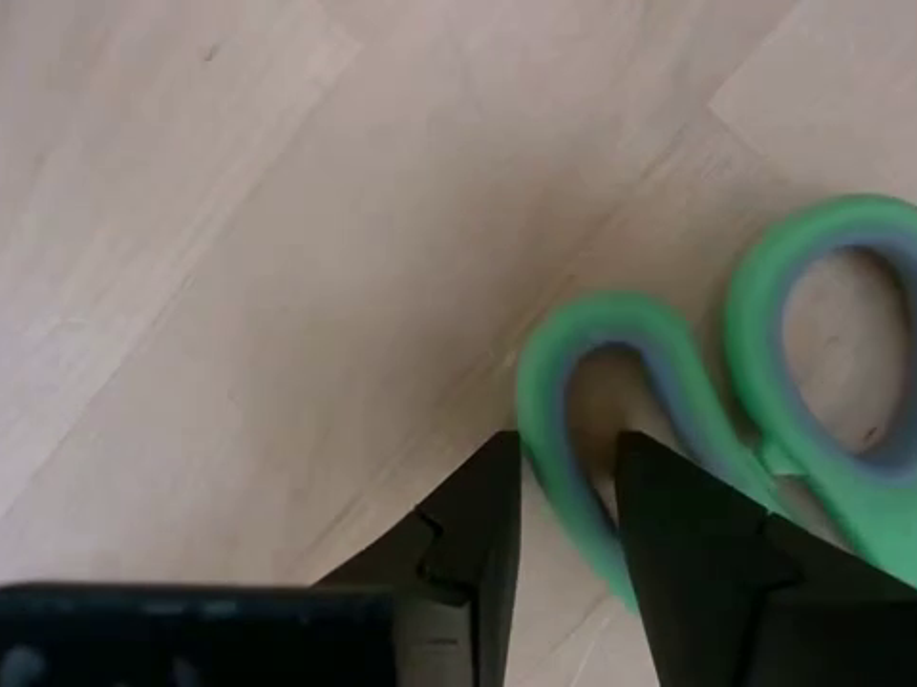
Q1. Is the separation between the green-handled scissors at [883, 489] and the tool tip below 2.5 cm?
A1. No.

